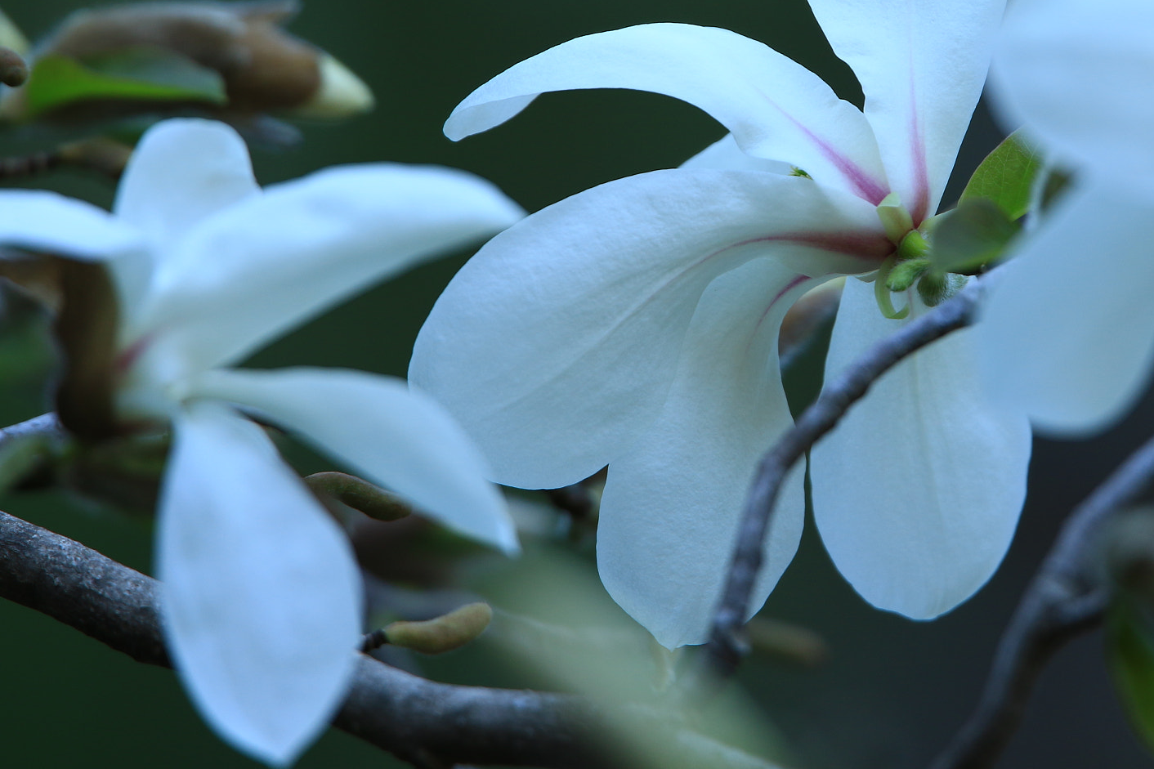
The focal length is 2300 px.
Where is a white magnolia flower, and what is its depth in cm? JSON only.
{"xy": [758, 236], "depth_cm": 26.0}
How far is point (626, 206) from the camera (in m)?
0.252
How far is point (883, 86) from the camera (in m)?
0.268
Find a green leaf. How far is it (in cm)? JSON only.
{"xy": [121, 79], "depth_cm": 28.5}
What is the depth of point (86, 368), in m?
0.214
